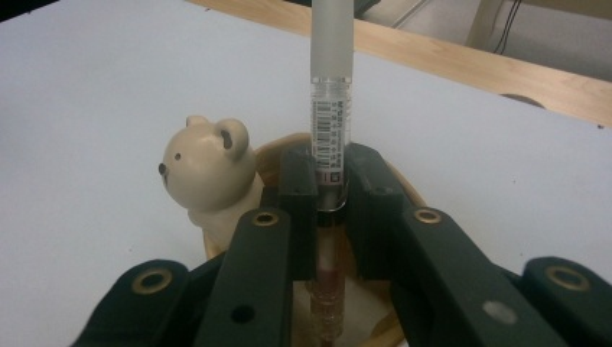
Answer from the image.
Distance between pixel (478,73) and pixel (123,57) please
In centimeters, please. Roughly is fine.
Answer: Around 36 centimeters.
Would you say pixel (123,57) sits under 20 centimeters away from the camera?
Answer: No.
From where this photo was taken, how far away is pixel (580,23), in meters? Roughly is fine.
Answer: Around 1.74 meters.
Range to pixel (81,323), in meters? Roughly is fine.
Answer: Around 0.15 meters.
